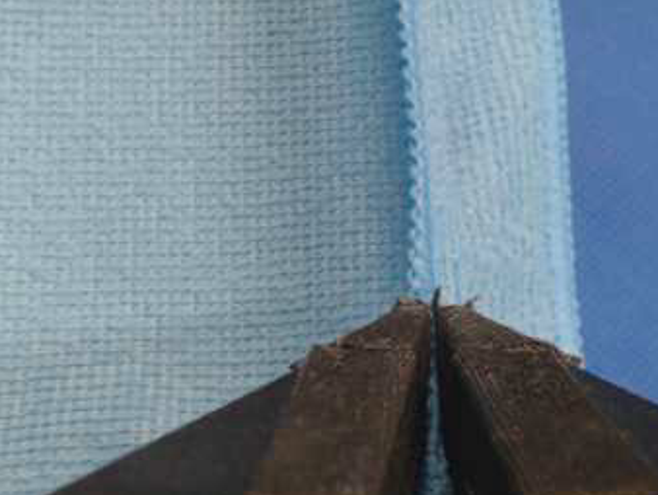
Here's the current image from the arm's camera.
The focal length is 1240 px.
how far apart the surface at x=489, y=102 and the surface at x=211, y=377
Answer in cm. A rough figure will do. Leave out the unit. 6
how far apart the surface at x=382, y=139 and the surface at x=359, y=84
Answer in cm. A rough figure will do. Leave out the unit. 1
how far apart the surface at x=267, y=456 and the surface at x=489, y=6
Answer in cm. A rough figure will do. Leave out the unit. 10
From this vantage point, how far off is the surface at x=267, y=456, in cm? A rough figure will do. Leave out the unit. 9
